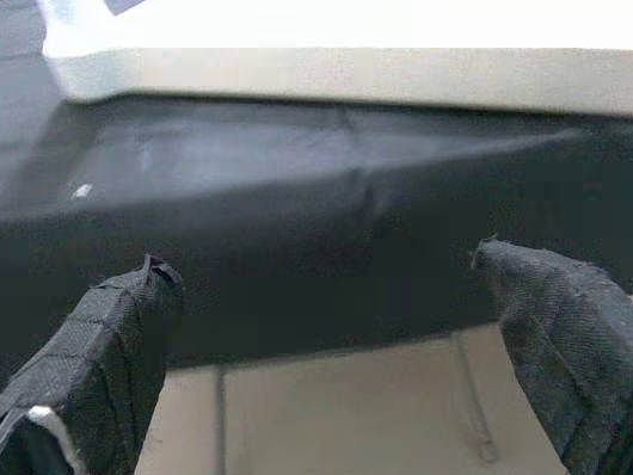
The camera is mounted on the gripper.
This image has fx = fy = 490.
range to the hanging cloth located at (309, 184): 239 millimeters
dist the hanging cloth located at (309, 184) to the point at (540, 130): 114 millimeters
the point at (588, 179) camera distance: 232 millimeters
lens-to-point at (587, 56) distance: 230 millimeters
